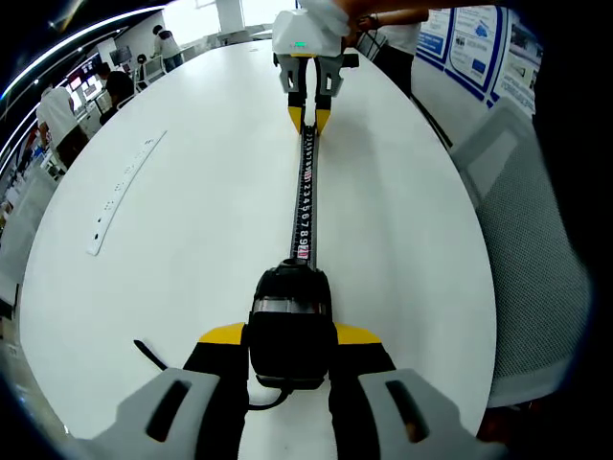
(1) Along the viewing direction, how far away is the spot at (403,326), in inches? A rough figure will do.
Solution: I'd say 6 inches.
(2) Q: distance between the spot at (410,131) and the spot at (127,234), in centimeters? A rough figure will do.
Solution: About 51 centimeters, straight-line.
